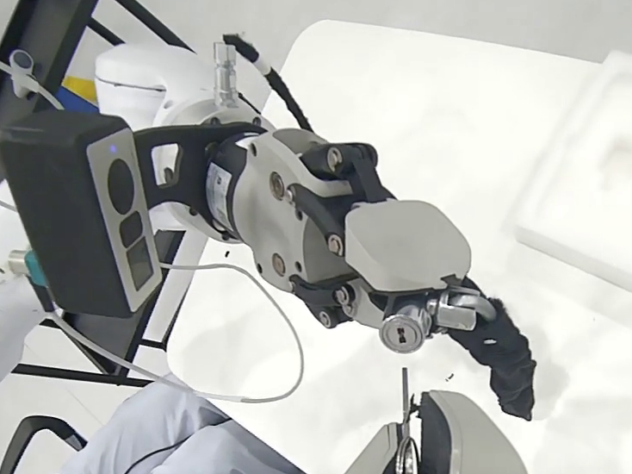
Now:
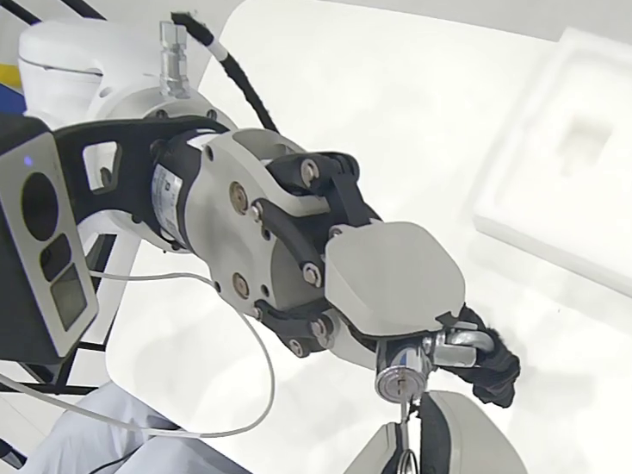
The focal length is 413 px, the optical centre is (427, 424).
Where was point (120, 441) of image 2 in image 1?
[173, 429]
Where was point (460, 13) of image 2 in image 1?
[511, 35]
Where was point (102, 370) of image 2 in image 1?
[162, 363]
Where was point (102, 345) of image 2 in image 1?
[161, 343]
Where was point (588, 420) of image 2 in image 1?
[618, 428]
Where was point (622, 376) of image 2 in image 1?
out of view
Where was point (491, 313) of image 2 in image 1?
[527, 320]
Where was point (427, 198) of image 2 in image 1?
[471, 210]
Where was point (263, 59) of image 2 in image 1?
[324, 81]
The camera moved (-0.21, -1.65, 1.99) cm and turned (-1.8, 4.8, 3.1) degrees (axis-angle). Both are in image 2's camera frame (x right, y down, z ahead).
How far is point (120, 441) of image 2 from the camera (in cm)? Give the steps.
Same point in image 1: (173, 429)
Lens distortion: too large to triangulate
Depth ≈ 73.1 cm
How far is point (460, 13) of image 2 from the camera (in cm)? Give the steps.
Same point in image 1: (511, 35)
Lens distortion: too large to triangulate
Depth ≈ 107.9 cm
